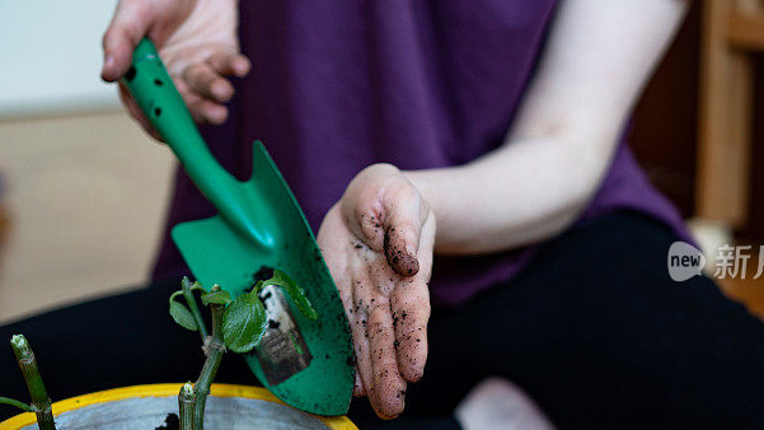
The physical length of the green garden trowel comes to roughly 27.5cm.
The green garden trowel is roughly 8.0cm across.
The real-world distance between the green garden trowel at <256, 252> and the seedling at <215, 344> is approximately 19.8cm.
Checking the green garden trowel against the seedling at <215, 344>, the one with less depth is the seedling.
